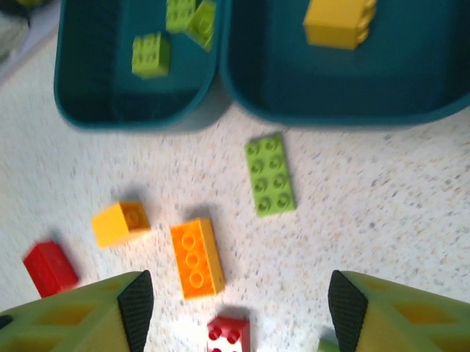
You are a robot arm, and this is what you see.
Does the orange oblong brick at (201, 276) measure less than 1.7 centimeters in width? Answer: No.
in this photo, which way does the yellow square brick at (123, 223) have to slide to end up at the orange oblong brick at (201, 276): right or left? Answer: Right.
Toward the orange oblong brick at (201, 276), does the yellow square brick at (123, 223) need to move up or down in the image? Answer: Down.
